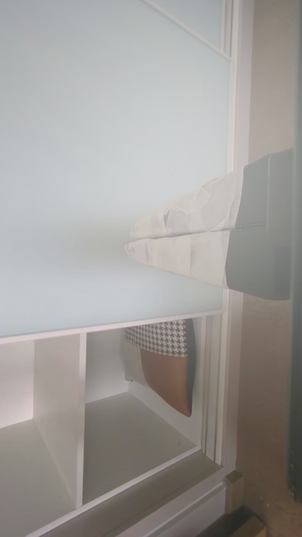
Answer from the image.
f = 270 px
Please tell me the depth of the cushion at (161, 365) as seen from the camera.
0.97 metres

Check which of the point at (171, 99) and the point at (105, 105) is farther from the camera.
The point at (171, 99)

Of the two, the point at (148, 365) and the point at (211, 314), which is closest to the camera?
The point at (211, 314)

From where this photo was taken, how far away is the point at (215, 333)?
0.94 metres

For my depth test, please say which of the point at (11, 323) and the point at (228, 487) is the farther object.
The point at (228, 487)

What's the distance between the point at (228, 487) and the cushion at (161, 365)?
0.45 metres

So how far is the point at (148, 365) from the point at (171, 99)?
0.88 metres

